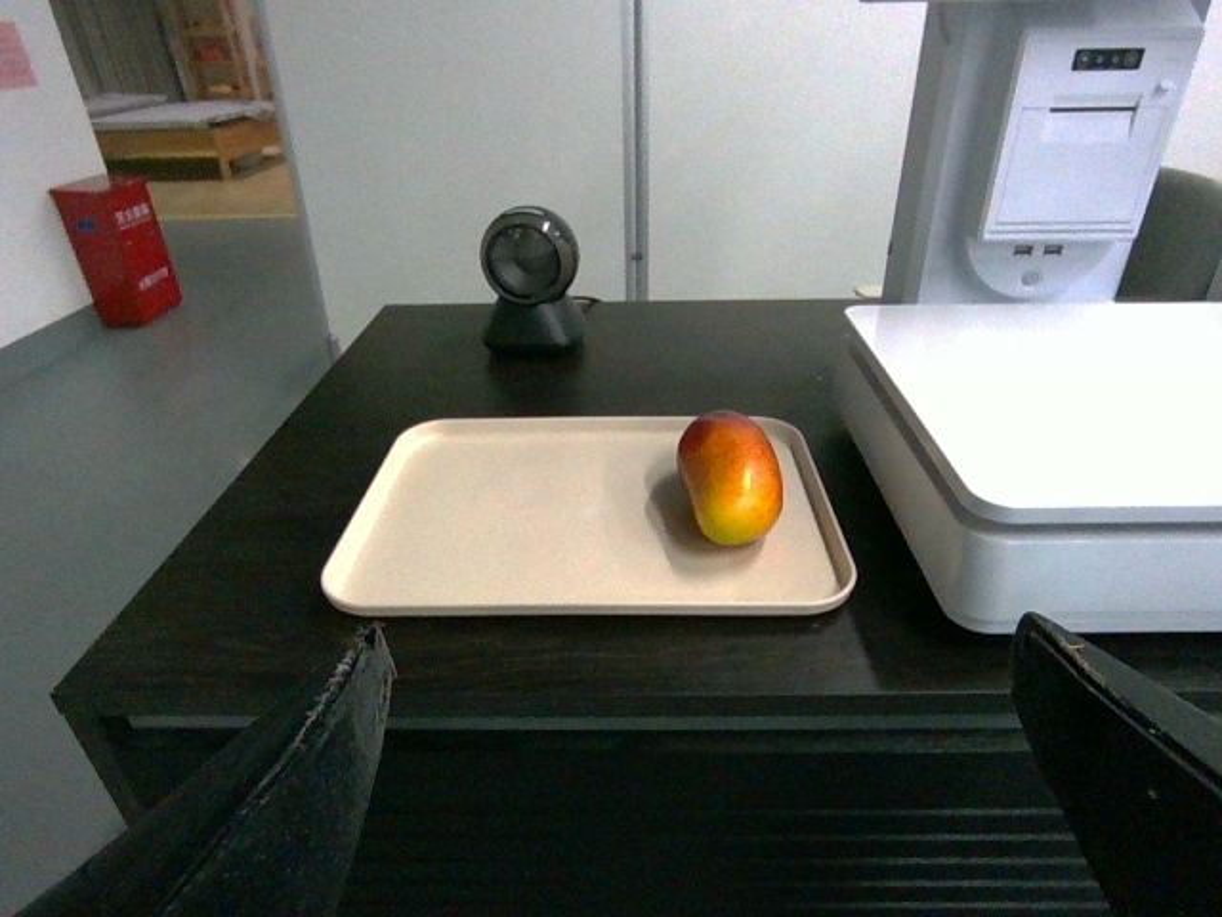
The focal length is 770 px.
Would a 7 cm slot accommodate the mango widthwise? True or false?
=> True
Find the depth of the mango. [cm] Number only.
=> 45.3
